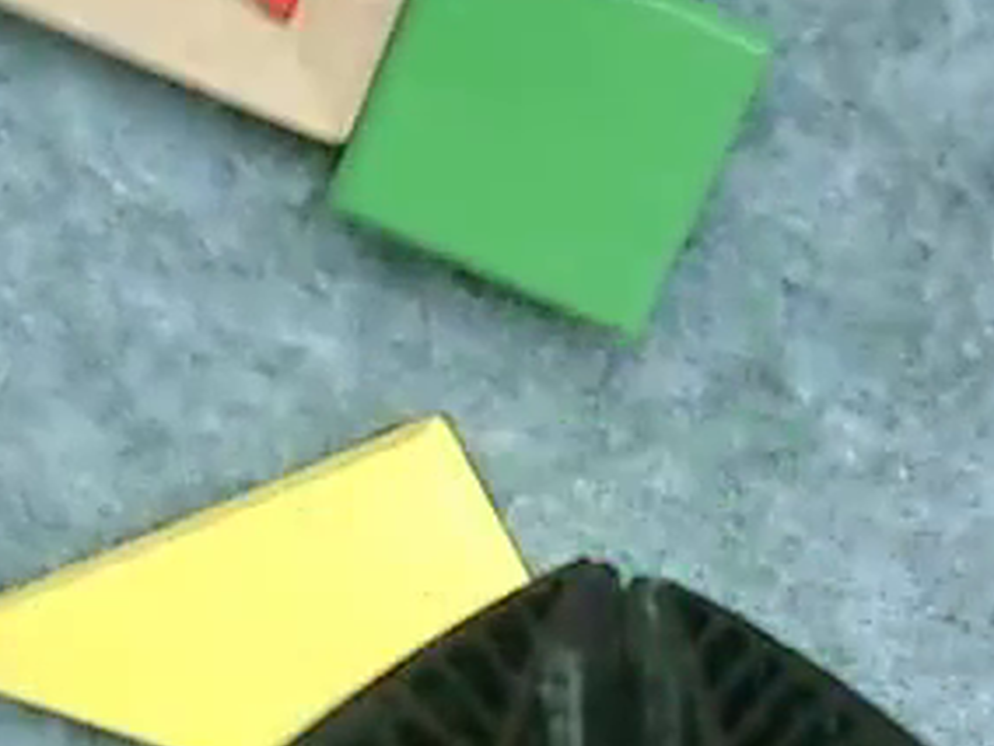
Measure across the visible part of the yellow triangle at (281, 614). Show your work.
Physical span ≈ 5.7 cm
Edge pixels: (54, 710), (503, 522)
Apparent span = √((503 − 54)² + (710 − 522)²) = 487 px
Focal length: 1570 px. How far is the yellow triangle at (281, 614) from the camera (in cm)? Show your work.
Distance = focal length × physical span / apparent span = 1570 × 5.7 / 487 = 18.4 cm
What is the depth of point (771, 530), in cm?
18.4
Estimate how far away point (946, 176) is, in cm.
17.0
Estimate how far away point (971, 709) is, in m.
0.191
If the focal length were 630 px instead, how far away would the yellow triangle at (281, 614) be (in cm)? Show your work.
Distance = focal length × physical span / apparent span = 630 × 5.7 / 487 = 7.4 cm
